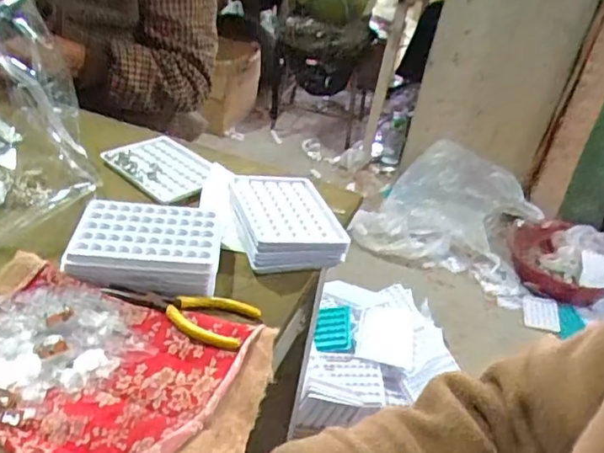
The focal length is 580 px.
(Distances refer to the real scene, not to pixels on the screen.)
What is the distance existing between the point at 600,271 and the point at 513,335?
1.203ft

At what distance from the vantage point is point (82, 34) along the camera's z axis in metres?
0.874

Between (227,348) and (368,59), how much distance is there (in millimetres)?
2410

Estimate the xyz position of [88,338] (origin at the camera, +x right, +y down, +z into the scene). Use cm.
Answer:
(-15.6, 8.2, 41.8)

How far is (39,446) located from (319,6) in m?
2.086

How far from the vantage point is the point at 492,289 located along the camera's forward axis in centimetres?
177.9

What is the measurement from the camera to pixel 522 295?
175.3 centimetres

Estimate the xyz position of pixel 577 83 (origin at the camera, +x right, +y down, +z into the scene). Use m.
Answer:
(0.792, -0.411, 1.689)

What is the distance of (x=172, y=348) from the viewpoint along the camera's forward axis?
0.431 meters

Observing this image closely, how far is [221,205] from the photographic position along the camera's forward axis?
585 millimetres

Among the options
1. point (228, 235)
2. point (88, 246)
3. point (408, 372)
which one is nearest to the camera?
point (88, 246)

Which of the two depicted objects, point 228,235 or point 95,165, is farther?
point 95,165

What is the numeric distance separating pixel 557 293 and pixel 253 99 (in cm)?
133.2

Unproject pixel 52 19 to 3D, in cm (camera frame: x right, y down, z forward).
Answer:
(-37.7, -31.3, 86.2)

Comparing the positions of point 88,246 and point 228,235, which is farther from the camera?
point 228,235

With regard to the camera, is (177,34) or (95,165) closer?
(95,165)

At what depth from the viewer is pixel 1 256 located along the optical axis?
50.4 centimetres

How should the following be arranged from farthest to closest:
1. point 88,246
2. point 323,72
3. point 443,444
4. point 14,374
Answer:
point 323,72 → point 88,246 → point 14,374 → point 443,444

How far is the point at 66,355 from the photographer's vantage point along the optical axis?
399mm

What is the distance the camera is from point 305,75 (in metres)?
2.529

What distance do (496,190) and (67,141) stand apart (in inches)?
64.89

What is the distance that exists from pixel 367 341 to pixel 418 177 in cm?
115.9

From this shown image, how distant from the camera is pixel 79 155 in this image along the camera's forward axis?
0.620 m
